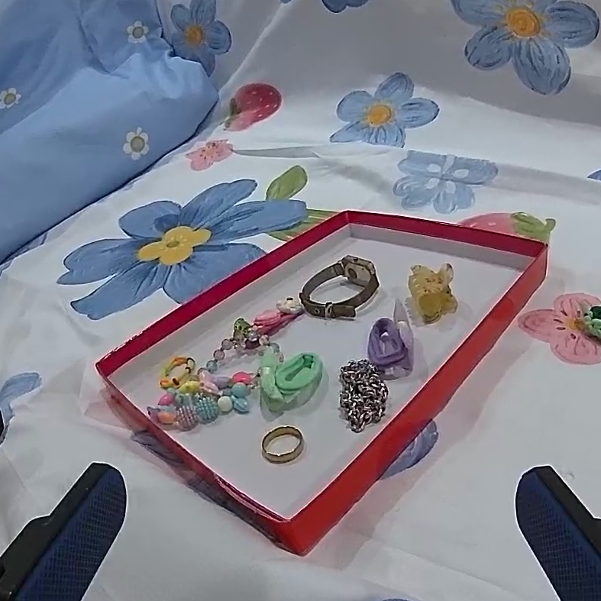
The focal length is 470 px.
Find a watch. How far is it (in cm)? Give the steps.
Location: (356, 271)
Opposite edges: (306, 312), (375, 272)
Apparent span = √((375 - 306)² + (312 - 272)²) = 80 px
Real span ≈ 6.4 cm
Depth = focal length · real span / apparent span = 470 · 6.4 / 80 = 37.6 cm
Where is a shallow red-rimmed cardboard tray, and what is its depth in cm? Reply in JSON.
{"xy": [301, 529], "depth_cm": 18.5}
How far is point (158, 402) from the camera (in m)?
0.306
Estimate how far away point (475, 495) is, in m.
0.201
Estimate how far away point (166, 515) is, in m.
0.186
